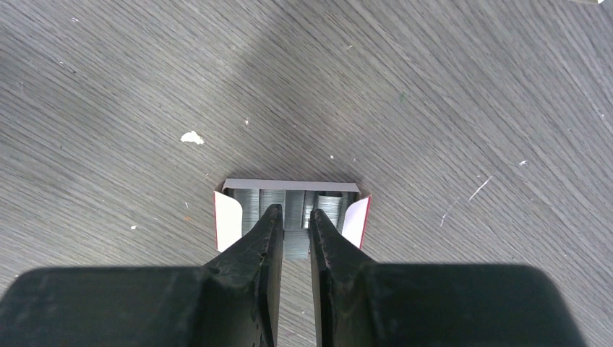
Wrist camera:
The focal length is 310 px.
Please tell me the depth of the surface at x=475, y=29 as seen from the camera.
Roughly 13.4 centimetres.
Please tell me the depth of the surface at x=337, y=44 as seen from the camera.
Roughly 13.3 centimetres.
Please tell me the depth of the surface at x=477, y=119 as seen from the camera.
Roughly 15.3 centimetres.
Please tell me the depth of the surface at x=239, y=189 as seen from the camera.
Roughly 15.0 centimetres.
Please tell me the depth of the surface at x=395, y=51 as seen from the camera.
Roughly 13.6 centimetres.
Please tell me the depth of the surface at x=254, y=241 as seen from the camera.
Roughly 9.9 centimetres.
